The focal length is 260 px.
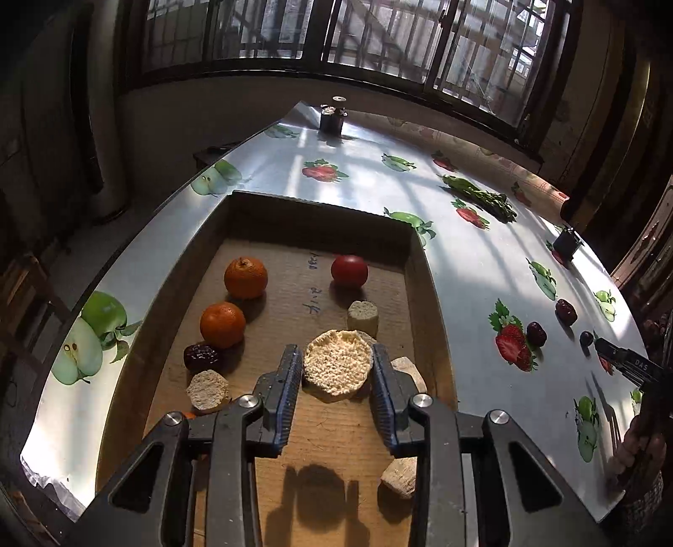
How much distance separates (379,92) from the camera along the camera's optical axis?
972 millimetres

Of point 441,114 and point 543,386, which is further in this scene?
point 441,114

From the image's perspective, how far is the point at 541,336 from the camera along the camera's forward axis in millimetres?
223

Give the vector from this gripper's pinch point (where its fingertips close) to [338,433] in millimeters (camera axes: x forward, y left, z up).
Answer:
(19, -3, -63)

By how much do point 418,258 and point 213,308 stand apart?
0.187 m

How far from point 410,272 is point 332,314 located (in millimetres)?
94

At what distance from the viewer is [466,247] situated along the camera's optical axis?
0.328 m

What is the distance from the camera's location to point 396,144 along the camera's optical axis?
0.587m

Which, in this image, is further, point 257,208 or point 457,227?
point 457,227

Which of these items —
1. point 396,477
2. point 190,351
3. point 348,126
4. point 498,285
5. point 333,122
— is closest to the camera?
point 396,477

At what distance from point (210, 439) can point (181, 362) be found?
4.84 inches

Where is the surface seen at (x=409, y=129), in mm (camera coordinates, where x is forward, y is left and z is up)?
(584, -199, 411)

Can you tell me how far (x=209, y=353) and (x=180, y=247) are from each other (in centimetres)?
13.4

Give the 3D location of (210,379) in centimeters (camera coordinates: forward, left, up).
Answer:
(14.1, 7.9, -6.0)

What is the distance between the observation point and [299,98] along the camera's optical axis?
103.0 cm

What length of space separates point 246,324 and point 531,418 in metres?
0.279

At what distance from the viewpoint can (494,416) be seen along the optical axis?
64mm

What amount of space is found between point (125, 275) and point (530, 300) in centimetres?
47.2

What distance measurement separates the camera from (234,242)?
0.249m

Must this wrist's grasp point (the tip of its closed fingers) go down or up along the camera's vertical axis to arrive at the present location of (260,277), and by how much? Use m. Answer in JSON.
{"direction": "up", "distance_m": 0.039}

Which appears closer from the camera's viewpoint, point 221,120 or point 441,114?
point 441,114

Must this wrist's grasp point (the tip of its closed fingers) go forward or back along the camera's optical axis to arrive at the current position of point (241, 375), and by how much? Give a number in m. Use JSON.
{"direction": "forward", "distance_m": 0.033}

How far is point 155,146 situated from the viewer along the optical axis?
1197mm

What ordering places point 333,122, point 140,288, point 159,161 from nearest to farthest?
point 140,288 < point 333,122 < point 159,161

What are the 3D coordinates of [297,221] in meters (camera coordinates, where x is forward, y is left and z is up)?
(0.266, 0.040, 0.065)

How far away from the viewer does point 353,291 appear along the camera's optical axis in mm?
233

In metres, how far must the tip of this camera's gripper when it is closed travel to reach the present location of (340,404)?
0.058
